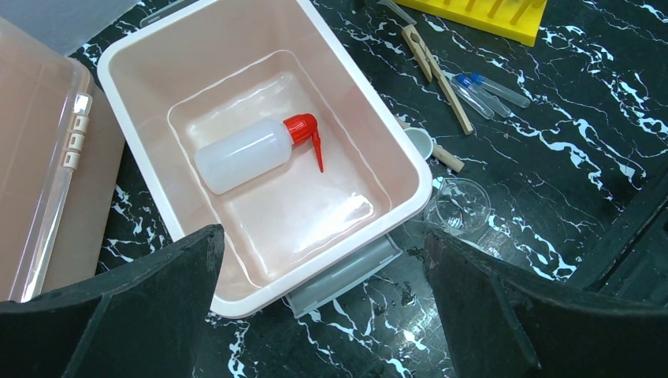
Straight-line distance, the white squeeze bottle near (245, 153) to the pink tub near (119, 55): 15.4 cm.
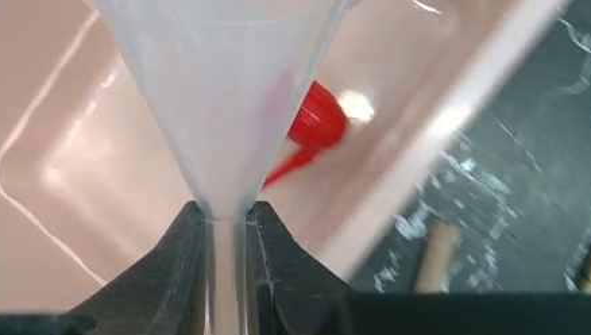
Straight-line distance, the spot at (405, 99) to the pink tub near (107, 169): 19.3 cm.
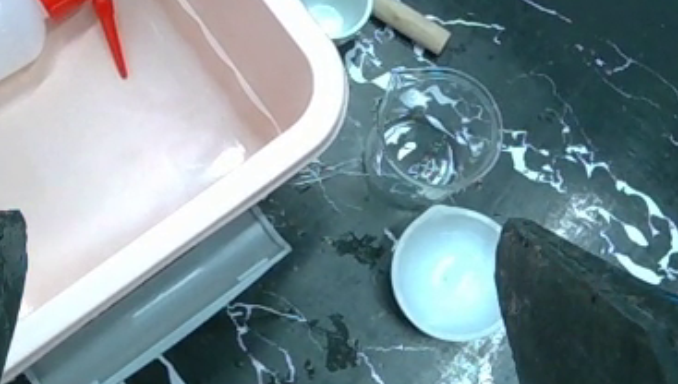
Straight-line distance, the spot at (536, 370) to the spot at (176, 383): 30.0 cm.
